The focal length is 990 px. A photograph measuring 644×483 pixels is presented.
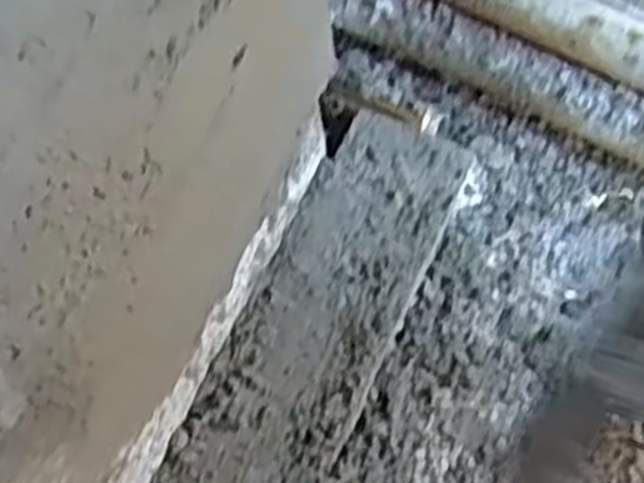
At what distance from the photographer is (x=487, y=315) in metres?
1.350

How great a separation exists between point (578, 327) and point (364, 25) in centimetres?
52.0

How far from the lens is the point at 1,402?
68.5 centimetres

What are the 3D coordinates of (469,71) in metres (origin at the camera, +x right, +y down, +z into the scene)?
(0.208, -0.239, 1.392)

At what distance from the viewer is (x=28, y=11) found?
1.695 ft

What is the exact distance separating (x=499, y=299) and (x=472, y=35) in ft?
1.199

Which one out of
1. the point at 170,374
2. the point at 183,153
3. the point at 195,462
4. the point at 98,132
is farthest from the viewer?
the point at 195,462

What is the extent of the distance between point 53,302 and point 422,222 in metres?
0.723

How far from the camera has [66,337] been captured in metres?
0.744

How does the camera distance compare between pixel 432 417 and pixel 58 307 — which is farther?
pixel 432 417

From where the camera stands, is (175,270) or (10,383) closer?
(10,383)

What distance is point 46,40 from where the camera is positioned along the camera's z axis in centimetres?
54.8

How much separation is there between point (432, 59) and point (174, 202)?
682 millimetres

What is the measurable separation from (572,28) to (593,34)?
0.030m

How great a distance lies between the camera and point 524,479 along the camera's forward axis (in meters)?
1.298

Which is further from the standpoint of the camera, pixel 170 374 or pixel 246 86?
pixel 170 374

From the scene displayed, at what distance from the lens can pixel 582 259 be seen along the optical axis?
1.382 meters

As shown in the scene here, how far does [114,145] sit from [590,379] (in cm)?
86.4

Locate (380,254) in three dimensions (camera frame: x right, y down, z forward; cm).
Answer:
(7.9, 1.8, 132.9)

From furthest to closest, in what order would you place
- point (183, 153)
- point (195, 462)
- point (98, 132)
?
point (195, 462) > point (183, 153) > point (98, 132)

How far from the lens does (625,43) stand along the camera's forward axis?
1277 mm

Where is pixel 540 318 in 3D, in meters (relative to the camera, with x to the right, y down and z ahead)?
(0.301, 0.106, 1.351)

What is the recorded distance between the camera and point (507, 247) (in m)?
1.389
